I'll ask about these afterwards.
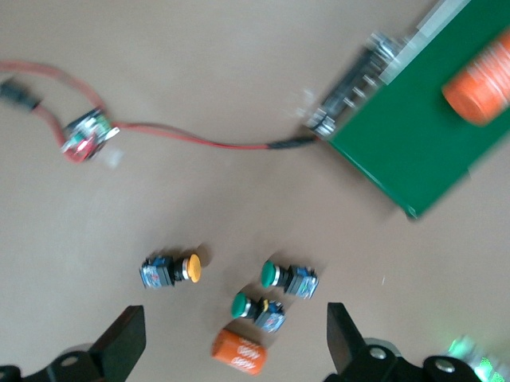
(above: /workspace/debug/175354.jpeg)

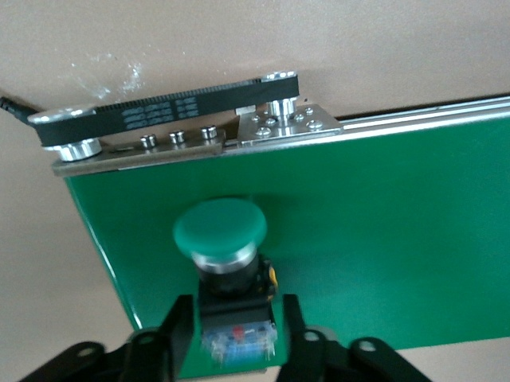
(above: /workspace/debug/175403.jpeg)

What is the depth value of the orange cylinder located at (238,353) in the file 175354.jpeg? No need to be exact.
19 inches
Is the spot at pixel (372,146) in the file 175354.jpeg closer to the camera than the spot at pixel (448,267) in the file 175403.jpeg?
no
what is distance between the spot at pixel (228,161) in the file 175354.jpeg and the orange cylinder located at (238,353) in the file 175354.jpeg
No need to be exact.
12 inches
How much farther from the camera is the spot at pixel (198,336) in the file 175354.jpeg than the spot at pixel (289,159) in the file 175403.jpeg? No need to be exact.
14 inches
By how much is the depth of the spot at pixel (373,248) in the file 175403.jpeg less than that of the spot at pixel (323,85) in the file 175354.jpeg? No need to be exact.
8 inches
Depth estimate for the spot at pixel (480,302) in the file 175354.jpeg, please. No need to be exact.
20 inches
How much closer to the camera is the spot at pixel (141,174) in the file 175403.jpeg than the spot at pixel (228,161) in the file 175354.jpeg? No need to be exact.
10 inches
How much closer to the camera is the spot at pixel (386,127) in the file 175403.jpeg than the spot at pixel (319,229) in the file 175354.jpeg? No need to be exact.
12 inches
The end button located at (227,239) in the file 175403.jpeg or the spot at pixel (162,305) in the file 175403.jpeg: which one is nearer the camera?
the end button located at (227,239) in the file 175403.jpeg
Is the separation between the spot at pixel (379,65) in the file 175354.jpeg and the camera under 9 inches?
no
